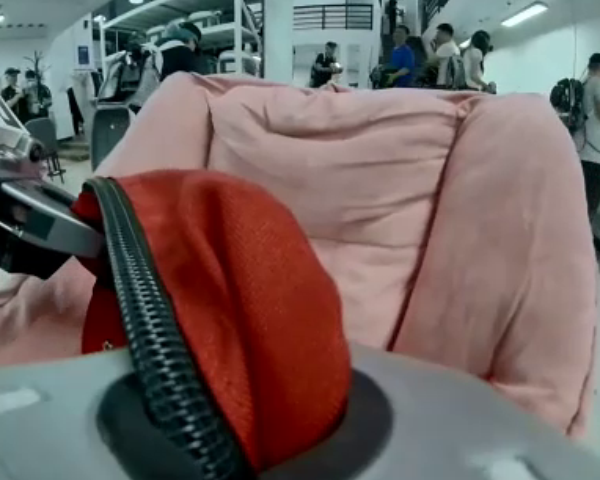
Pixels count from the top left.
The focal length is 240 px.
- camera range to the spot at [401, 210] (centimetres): 29.2
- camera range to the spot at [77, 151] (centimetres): 253.1
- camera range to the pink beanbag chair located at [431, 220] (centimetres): 29.0
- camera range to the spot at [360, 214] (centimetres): 30.0
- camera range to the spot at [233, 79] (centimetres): 35.9
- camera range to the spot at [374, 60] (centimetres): 327.5
